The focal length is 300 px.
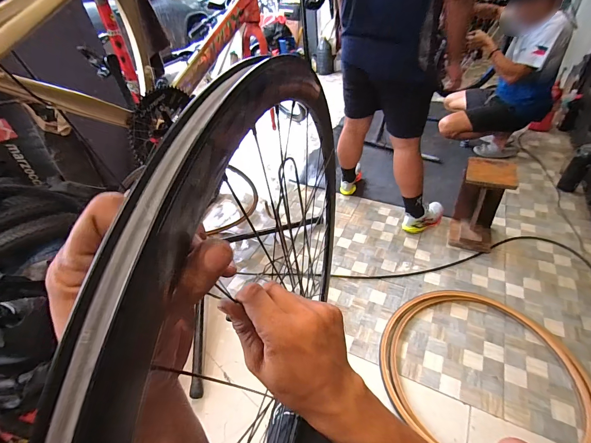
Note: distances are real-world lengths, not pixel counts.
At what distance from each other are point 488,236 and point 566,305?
16.03 inches

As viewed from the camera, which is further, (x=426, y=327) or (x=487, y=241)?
(x=487, y=241)

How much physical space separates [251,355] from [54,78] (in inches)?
61.92

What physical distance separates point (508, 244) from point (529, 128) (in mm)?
1172

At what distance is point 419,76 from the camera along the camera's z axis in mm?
1227

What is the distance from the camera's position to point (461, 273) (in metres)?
1.392

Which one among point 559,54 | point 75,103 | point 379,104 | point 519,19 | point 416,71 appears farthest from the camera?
point 519,19

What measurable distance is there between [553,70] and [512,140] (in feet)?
2.011

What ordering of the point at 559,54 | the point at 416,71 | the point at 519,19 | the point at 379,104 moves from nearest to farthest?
1. the point at 416,71
2. the point at 379,104
3. the point at 559,54
4. the point at 519,19

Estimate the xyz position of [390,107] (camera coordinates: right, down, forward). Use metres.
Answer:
(0.429, -0.518, 1.360)

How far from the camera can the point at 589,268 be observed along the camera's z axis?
1356 millimetres

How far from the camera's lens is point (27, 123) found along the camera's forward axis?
106.2 centimetres

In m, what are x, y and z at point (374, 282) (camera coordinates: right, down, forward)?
(0.373, 0.287, 1.422)

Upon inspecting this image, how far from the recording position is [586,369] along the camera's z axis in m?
1.030

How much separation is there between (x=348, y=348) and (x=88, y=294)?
1.247 metres

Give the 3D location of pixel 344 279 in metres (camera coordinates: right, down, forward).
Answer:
(0.234, 0.281, 1.439)

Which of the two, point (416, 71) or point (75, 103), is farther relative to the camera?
point (416, 71)

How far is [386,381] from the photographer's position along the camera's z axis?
1.070 meters

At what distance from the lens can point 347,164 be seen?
1.681 m

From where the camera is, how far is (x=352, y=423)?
0.257 meters

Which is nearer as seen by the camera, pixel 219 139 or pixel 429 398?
pixel 219 139

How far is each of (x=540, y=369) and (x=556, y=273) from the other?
50.3 centimetres

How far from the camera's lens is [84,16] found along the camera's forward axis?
1.300 meters
